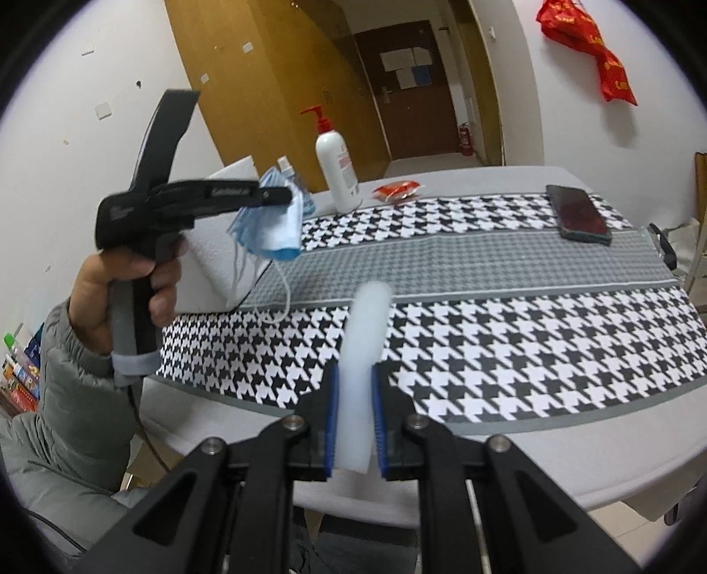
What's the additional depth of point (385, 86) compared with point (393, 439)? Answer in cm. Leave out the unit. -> 273.3
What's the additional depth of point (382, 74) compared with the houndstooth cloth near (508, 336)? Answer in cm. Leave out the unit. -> 249.4
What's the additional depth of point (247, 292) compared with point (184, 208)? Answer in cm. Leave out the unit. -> 22.1
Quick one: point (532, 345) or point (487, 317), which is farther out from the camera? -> point (487, 317)
